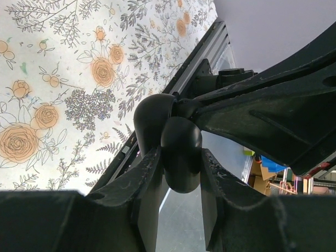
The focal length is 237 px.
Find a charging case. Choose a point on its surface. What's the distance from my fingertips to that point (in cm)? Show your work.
Where the fingertips would meet: pixel (180, 152), depth: about 14.9 cm
Charging case: pixel (180, 143), depth: about 12.3 cm
Forward = object depth - fingertip depth = 12.3 - 14.9 = -2.6 cm
Right of the fingertips: about 0.1 cm
Down from the fingertips: about -0.8 cm
Straight-line distance = sqrt(forward^2 + right^2 + down^2) = sqrt((-2.6)^2 + 0.1^2 + (-0.8)^2) = 2.7 cm
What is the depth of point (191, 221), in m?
0.56
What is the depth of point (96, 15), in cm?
33.5
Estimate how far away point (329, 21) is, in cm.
64.3
